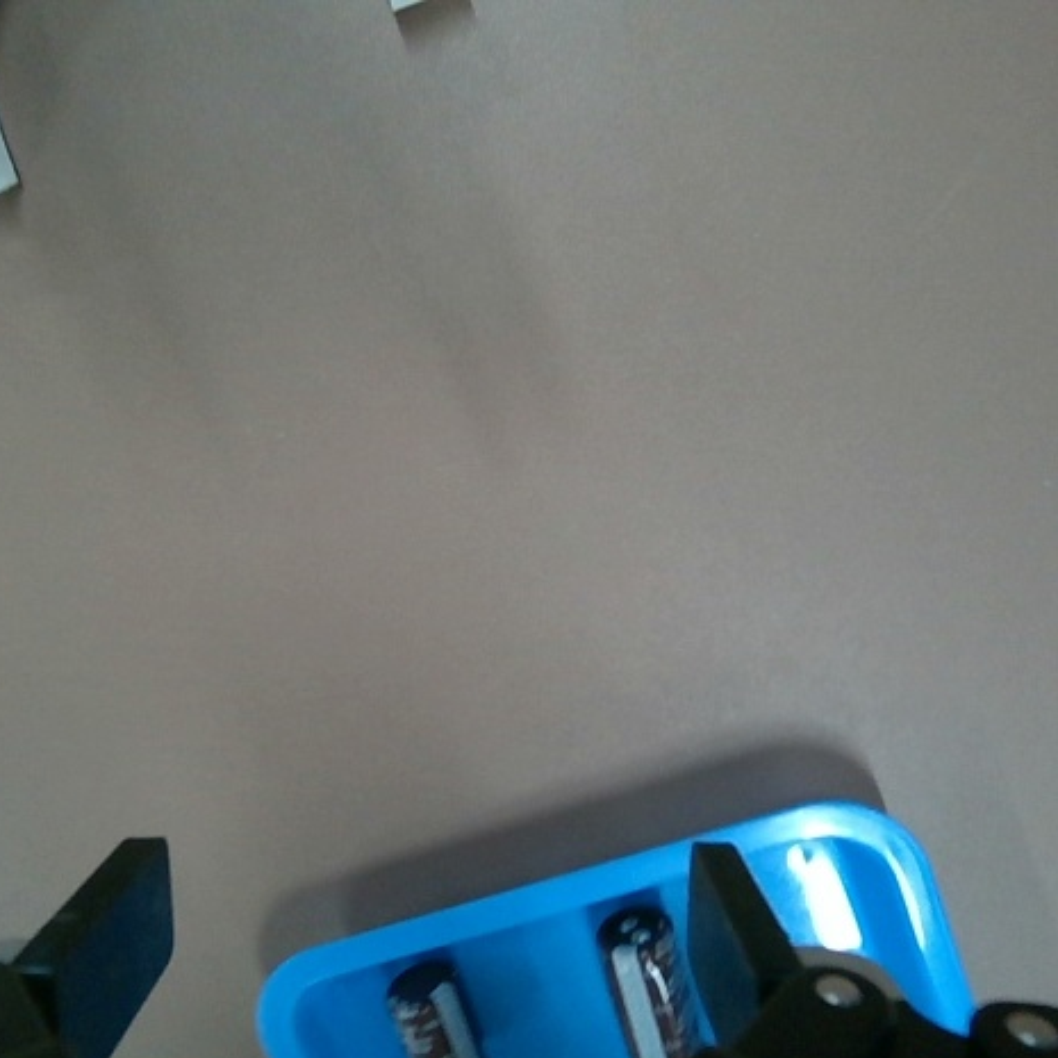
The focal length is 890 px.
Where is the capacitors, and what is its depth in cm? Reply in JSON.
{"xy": [435, 1025], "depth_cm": 34.2}
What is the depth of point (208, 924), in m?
0.377
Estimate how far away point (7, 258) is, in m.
0.323
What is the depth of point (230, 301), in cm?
32.0
